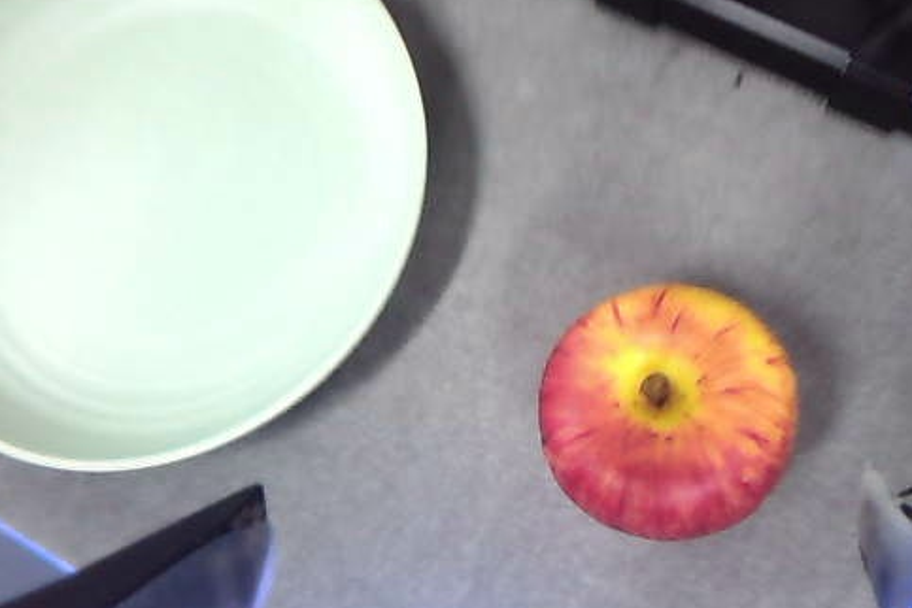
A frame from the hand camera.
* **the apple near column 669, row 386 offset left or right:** 1 inch to the right
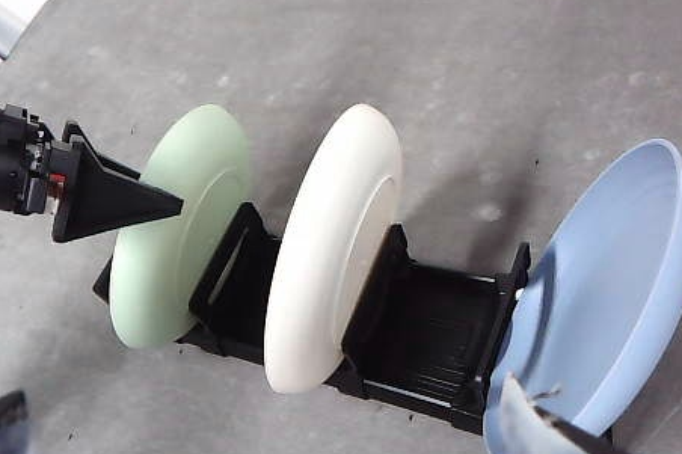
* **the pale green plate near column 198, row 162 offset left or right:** 2 inches to the left
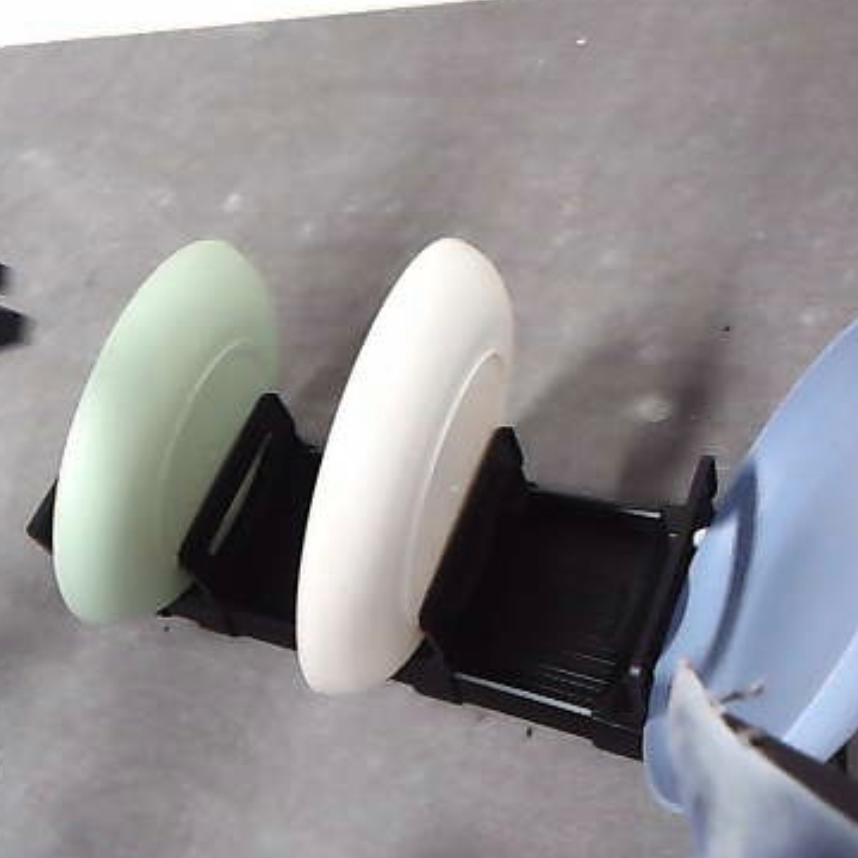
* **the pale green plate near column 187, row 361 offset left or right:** 2 inches to the left
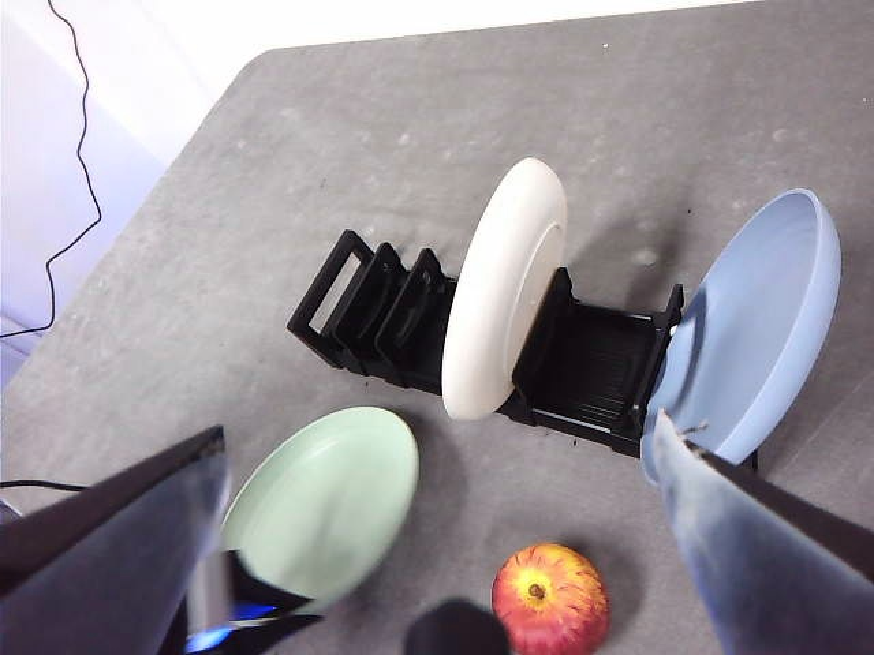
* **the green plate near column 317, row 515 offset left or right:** 4 inches to the left
